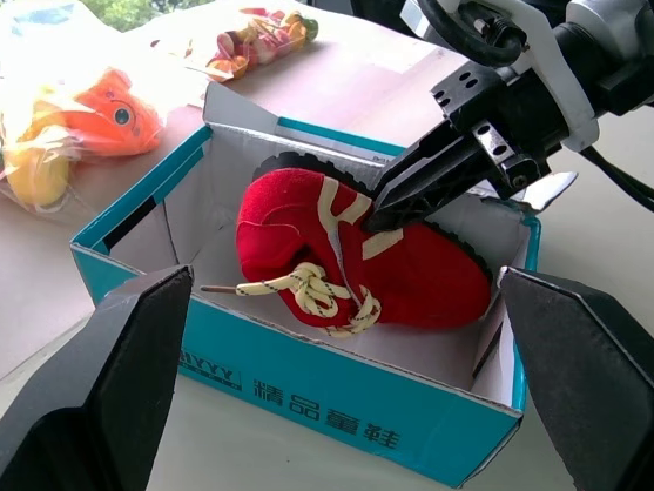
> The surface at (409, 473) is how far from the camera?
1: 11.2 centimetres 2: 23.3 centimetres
2: 23.3 centimetres
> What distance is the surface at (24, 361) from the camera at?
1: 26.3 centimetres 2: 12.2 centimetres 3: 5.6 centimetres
1: 26.3 centimetres
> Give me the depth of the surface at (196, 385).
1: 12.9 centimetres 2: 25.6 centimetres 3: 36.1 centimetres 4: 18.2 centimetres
2: 25.6 centimetres
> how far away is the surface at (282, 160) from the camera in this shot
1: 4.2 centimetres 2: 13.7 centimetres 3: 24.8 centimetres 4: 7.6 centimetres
3: 24.8 centimetres
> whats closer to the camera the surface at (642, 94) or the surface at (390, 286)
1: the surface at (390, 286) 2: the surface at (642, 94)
2: the surface at (642, 94)
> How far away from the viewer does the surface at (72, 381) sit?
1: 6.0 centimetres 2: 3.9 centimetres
1: 6.0 centimetres
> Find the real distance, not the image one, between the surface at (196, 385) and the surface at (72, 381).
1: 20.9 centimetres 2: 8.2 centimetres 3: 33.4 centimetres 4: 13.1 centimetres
1: 20.9 centimetres
